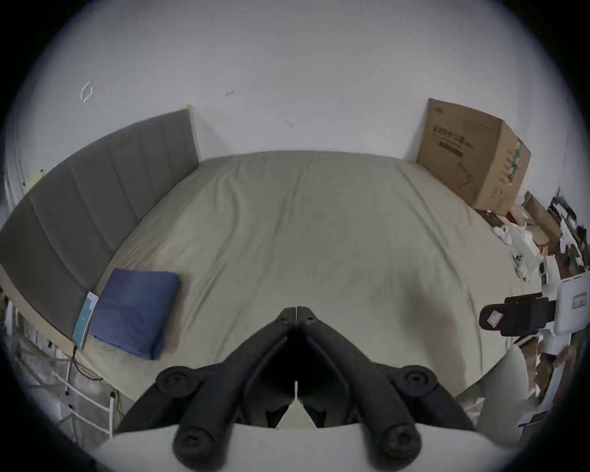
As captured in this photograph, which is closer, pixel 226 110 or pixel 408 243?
pixel 408 243

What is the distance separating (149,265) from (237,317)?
0.287 m

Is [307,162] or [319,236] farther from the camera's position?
[307,162]

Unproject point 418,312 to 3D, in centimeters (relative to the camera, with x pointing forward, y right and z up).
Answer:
(25.4, 22.8, -14.1)

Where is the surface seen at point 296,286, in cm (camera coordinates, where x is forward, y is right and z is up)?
(31.0, 0.1, -9.1)

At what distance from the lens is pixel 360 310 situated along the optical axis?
27.0cm

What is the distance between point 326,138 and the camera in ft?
3.077

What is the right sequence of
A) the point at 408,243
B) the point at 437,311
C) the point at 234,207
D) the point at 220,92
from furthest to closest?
the point at 220,92 > the point at 234,207 > the point at 408,243 > the point at 437,311

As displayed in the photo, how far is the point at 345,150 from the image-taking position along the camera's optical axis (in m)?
0.985

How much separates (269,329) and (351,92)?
1.135 metres

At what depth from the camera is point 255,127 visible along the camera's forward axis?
0.885 m

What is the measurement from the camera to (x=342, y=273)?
1.080ft

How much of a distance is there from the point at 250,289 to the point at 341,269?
0.589ft

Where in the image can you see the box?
(469, 156)

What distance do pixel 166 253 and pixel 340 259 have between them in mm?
424

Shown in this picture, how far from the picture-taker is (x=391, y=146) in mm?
943

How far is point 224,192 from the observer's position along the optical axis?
0.584 meters

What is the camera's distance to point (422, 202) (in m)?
0.542

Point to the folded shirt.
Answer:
(134, 311)
